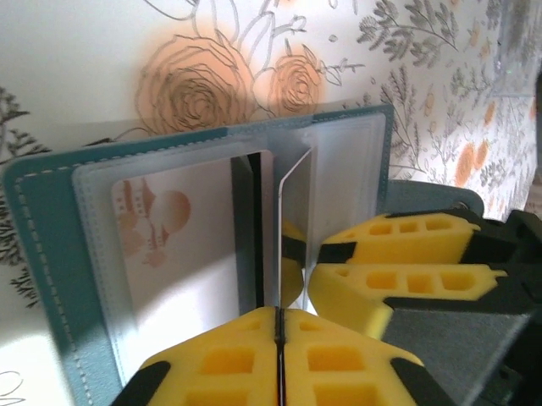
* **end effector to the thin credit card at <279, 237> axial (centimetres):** 3
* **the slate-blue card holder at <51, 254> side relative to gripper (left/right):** left
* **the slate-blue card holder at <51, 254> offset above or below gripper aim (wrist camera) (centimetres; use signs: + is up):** 3
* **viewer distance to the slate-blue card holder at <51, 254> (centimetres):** 7
